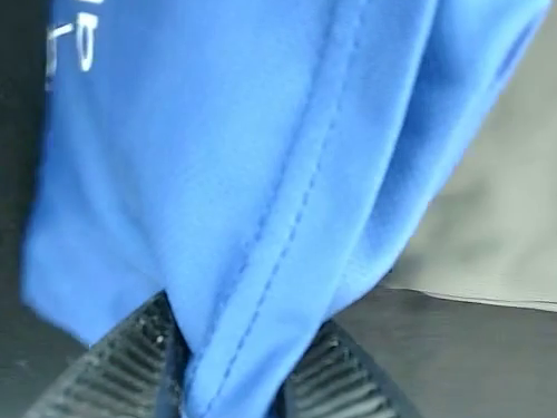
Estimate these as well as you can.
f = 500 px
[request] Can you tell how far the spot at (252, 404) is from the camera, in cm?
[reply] Maybe 9.7 cm.
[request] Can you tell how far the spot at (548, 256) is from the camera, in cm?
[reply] Maybe 23.1 cm.
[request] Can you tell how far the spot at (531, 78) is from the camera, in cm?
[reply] Maybe 21.4 cm.
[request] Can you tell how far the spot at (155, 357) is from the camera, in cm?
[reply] Maybe 9.9 cm.
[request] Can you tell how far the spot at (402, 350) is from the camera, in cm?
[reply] Maybe 24.7 cm.
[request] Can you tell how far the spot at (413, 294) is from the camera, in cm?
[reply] Maybe 24.1 cm.
